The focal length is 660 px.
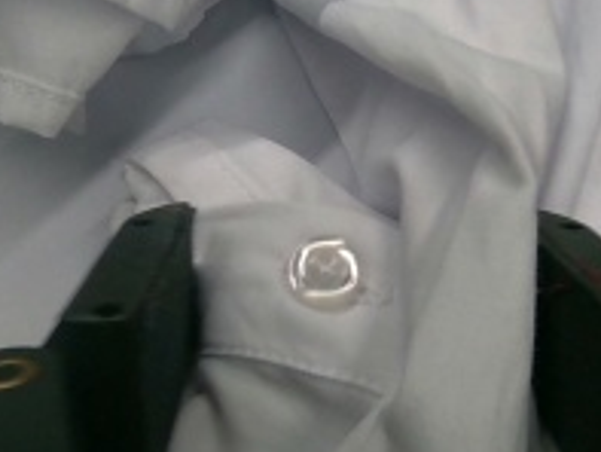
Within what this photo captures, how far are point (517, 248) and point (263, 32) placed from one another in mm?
93

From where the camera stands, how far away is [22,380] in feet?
0.218

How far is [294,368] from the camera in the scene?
86mm

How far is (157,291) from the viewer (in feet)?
0.256

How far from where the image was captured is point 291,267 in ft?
0.304

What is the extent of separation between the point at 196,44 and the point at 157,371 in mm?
98

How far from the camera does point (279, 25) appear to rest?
15.6 centimetres

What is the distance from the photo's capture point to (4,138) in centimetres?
14.8

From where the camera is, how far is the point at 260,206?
0.098 meters

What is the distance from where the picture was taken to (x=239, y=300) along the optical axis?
93 millimetres

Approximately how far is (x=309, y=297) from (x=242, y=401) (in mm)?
16

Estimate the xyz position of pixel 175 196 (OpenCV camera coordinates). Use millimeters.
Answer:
(-20, -5, 105)

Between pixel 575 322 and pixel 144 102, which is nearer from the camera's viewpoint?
pixel 575 322

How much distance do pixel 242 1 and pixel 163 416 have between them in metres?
0.113

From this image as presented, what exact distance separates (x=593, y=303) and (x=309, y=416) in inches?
1.47

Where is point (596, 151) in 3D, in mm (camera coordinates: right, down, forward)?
(52, -13, 118)

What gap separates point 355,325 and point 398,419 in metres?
0.014

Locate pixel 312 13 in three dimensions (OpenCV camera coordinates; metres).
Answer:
(0.002, -0.040, 0.125)

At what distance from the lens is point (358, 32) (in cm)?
9.8

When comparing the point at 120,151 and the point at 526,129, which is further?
the point at 120,151
